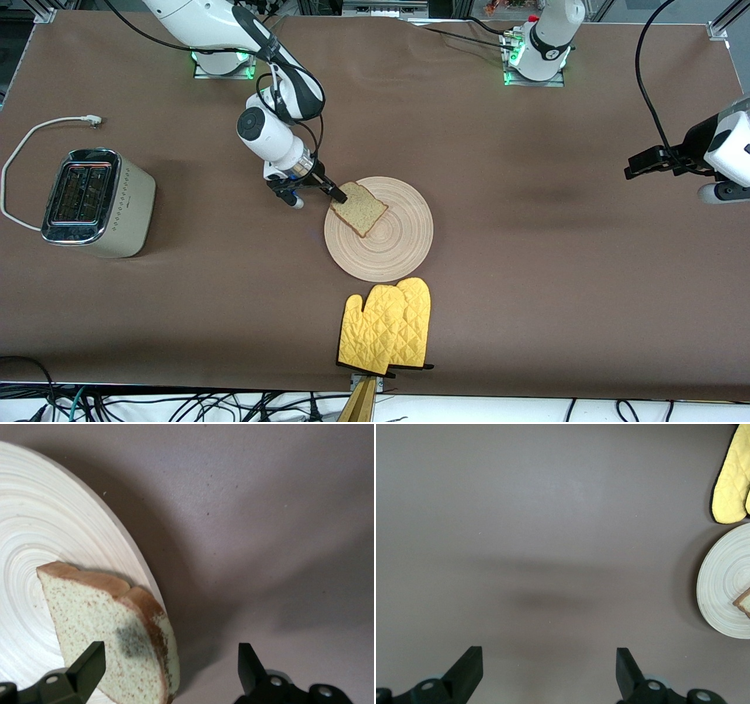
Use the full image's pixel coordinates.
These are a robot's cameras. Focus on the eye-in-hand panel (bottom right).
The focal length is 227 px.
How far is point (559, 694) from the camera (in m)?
0.624
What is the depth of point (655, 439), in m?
0.502
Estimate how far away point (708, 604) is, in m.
0.553
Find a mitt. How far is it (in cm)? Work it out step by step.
Pixel: (732, 476)
Edges: (730, 442), (730, 523)
Span in pixels = 523 - 442 = 81 px
True span ~ 17.9 cm
Distance = focal length * true span / span in pixels = 227 * 17.9 / 81 = 50.2 cm
